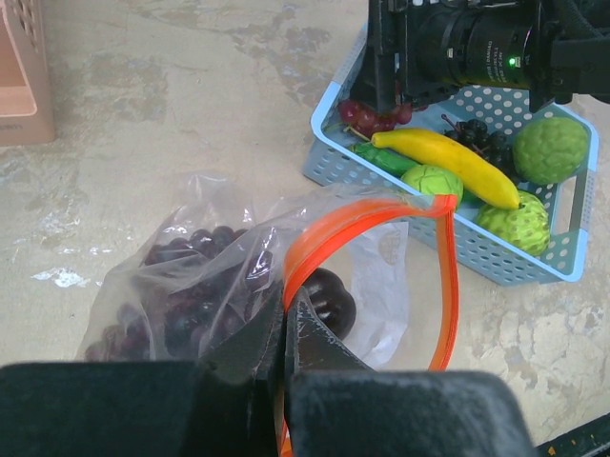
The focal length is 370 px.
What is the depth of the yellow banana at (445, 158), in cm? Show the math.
Physical size ≈ 14.4 cm
Edges: (390, 131), (518, 195)
Size in pixels = √((518 - 390)² + (195 - 131)²) = 143 px
Distance = focal length · physical size / size in pixels = 370 · 14.4 / 143 = 37.3 cm
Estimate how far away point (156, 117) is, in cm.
37.4
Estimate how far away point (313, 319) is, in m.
0.110
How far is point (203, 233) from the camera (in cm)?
34.0
